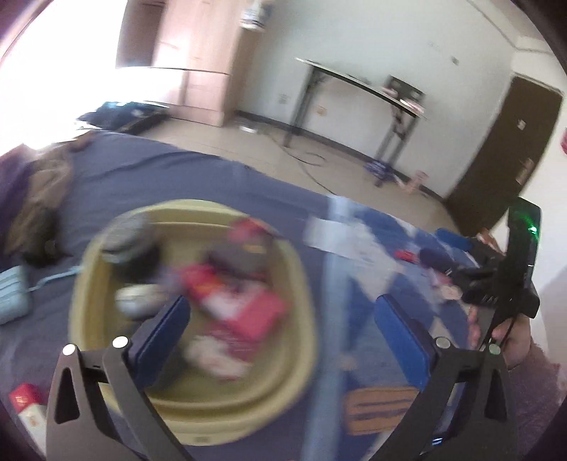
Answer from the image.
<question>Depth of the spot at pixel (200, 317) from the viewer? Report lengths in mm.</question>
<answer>201 millimeters</answer>
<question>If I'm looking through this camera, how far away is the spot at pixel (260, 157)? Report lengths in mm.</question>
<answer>1407 millimeters</answer>
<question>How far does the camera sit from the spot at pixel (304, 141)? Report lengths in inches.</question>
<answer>71.2 inches</answer>
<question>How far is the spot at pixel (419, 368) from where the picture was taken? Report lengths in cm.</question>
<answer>5.9 centimeters</answer>
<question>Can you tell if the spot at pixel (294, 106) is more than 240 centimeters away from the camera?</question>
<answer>no</answer>
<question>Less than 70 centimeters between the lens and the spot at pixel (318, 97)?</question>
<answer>no</answer>
